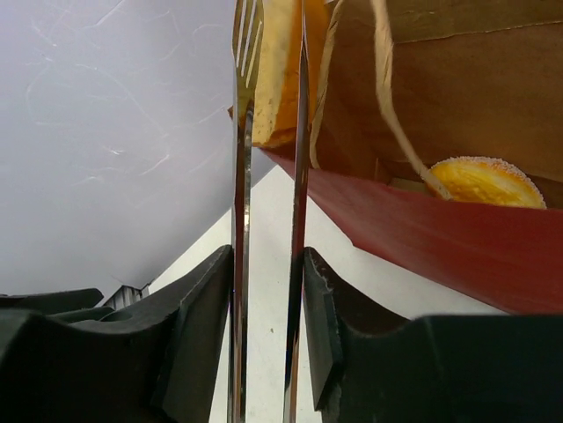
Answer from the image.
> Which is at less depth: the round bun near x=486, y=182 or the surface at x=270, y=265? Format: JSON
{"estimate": "round bun near x=486, y=182"}
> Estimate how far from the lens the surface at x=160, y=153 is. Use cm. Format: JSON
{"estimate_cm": 56.8}
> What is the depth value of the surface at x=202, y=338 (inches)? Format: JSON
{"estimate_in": 3.8}
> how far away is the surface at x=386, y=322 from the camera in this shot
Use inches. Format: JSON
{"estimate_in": 2.8}
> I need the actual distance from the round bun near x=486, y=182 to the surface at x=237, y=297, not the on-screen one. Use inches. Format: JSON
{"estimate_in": 11.4}
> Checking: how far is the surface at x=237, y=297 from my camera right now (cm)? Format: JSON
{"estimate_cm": 13.6}
